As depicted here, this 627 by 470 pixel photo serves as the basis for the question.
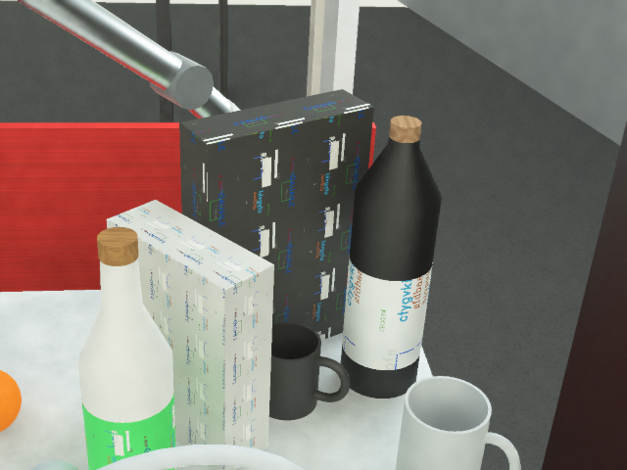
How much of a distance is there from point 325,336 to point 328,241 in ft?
0.440

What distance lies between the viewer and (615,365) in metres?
1.165

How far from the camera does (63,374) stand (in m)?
0.999

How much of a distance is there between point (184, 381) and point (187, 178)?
0.664 ft

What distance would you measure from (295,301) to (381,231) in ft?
0.577

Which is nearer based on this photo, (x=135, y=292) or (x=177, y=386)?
(x=135, y=292)

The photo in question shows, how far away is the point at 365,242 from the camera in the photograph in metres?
0.904

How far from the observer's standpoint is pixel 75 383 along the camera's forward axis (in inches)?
38.86

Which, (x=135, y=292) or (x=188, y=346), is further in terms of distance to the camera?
(x=188, y=346)

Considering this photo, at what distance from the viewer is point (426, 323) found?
8.545 ft

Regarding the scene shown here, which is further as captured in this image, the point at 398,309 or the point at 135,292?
the point at 398,309

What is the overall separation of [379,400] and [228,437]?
20.3cm

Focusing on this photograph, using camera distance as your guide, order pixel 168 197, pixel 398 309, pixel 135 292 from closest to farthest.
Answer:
pixel 135 292, pixel 398 309, pixel 168 197

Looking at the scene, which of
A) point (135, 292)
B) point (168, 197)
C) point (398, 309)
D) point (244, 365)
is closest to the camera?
point (135, 292)

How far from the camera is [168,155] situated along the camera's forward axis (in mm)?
1366

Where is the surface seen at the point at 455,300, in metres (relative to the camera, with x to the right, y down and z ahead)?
(0.428, 0.197, 2.717)

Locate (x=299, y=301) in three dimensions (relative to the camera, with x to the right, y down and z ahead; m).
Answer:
(-0.016, 0.075, 1.022)

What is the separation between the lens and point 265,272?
79.9 cm

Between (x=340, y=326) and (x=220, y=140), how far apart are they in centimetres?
32.4

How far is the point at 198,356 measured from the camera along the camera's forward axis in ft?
2.730

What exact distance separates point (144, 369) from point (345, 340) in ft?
1.073

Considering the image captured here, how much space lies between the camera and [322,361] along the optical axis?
3.058 ft

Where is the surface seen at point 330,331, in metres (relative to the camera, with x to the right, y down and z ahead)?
(0.021, 0.116, 1.077)
